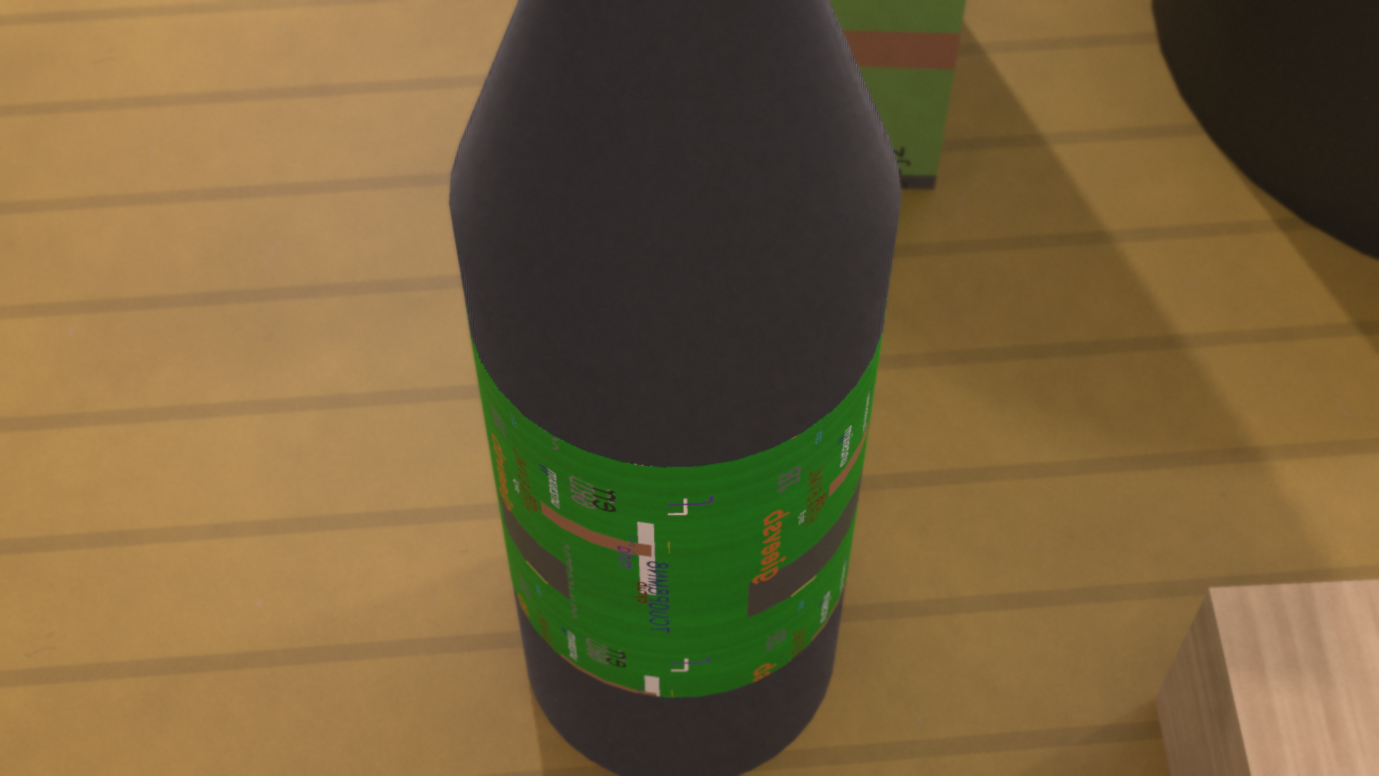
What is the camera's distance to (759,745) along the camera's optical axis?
350mm

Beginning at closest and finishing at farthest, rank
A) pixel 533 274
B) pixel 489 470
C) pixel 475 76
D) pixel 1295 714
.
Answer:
pixel 533 274, pixel 1295 714, pixel 489 470, pixel 475 76

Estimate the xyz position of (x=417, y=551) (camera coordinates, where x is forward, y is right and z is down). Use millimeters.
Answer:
(383, -54, 32)

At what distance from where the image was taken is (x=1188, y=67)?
439 millimetres

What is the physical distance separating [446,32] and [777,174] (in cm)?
24.9

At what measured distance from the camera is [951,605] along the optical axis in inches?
14.82

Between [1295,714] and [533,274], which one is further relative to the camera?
[1295,714]

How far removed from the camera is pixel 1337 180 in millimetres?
412

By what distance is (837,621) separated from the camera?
345 millimetres

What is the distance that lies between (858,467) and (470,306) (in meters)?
0.070

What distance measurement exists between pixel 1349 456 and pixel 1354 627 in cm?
8.0

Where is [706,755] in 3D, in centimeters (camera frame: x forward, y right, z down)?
(34.5, 0.3, 6.6)

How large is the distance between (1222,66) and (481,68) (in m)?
0.168

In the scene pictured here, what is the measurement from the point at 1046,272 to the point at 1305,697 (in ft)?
0.428

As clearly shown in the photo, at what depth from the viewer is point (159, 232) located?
426 mm

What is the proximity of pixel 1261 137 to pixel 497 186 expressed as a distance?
0.239 m

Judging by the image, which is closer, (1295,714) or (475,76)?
(1295,714)

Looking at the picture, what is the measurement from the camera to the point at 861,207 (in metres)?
0.242

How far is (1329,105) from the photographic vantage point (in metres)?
0.400

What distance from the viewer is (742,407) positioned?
0.250m

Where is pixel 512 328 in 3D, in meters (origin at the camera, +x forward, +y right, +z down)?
(0.247, -0.023, -0.008)

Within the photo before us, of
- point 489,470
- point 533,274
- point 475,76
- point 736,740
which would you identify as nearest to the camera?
point 533,274

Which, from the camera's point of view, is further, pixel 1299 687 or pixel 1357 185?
pixel 1357 185
